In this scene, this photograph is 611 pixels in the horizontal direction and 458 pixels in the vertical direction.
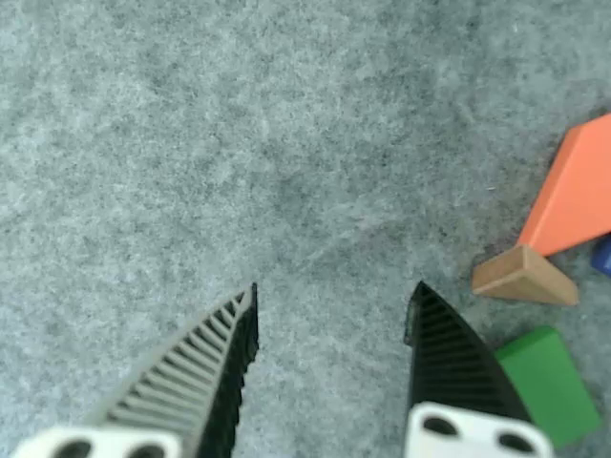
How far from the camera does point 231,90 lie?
13.9 centimetres

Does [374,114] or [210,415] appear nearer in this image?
[210,415]

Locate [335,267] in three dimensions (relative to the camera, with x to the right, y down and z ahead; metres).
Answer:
(0.013, 0.014, 0.141)

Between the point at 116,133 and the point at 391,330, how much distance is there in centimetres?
10.9

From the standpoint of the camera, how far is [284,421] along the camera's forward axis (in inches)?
5.72

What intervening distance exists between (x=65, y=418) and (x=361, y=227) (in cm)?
11.8

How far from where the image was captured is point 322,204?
140 millimetres

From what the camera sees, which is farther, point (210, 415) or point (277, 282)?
point (277, 282)

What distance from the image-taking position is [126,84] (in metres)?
0.139

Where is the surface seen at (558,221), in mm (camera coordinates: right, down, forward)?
(79, -1, 131)

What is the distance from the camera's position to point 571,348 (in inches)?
5.61

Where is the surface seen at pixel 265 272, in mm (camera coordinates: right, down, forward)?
(-10, 15, 141)

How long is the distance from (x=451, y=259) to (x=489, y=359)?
5.4cm

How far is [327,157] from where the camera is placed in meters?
0.140

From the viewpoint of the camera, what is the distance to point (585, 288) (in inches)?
5.55

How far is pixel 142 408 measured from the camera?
8.3 centimetres

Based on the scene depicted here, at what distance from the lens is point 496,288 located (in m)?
0.129

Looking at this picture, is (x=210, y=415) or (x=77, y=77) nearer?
(x=210, y=415)

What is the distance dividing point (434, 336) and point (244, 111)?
0.088 metres

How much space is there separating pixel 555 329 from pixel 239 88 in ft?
0.404

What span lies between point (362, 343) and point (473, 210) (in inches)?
2.22
